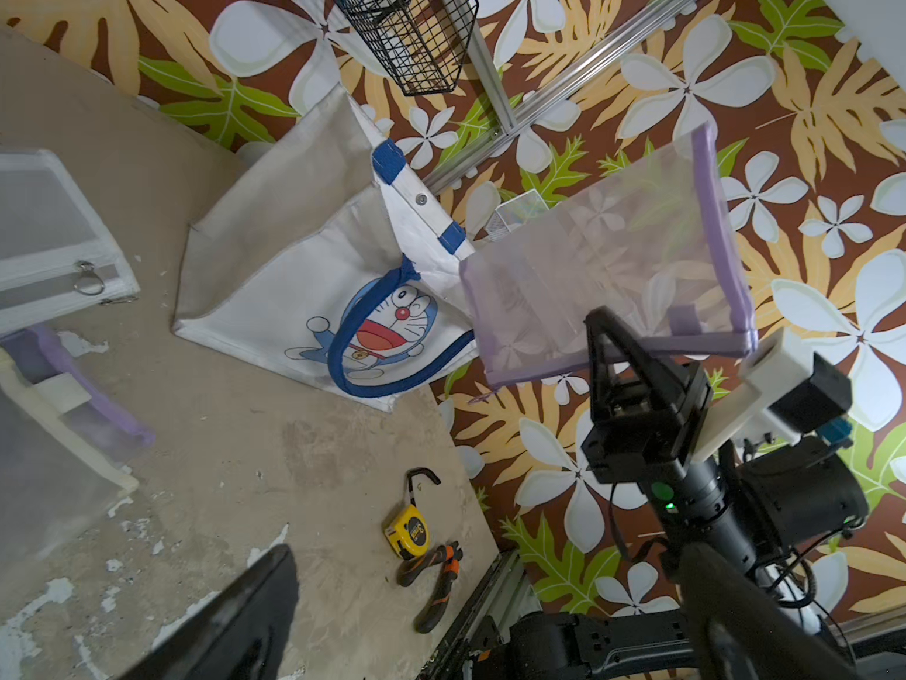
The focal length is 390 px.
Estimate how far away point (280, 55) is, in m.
0.52
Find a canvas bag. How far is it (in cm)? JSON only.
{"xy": [323, 286], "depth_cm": 38.9}
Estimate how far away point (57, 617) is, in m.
0.23
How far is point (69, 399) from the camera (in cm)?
26.5
